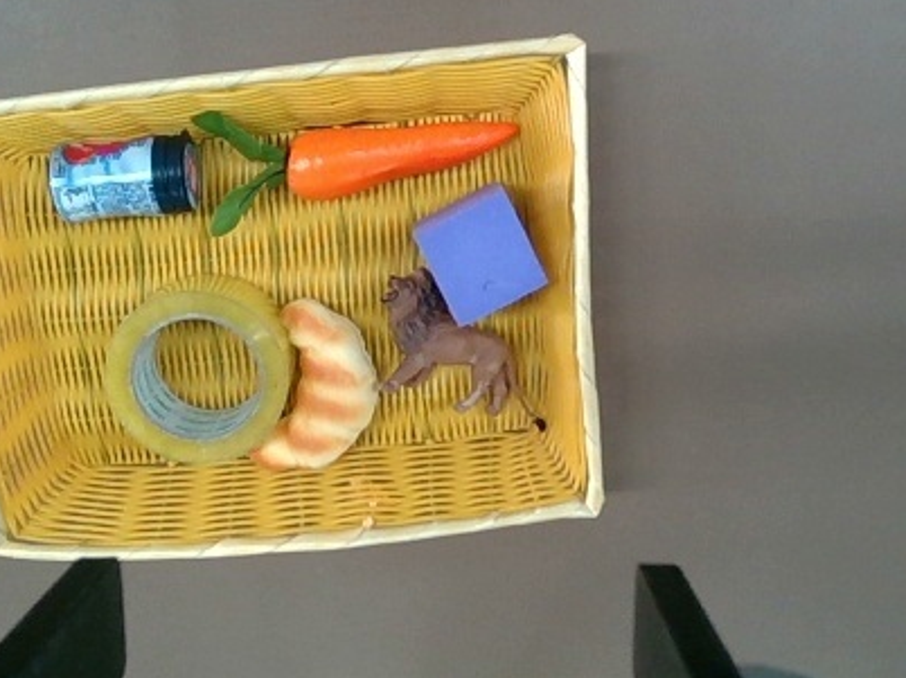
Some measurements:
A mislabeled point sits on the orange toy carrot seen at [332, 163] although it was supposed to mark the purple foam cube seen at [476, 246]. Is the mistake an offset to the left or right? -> Left
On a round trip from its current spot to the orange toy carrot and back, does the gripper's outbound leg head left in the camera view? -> Yes
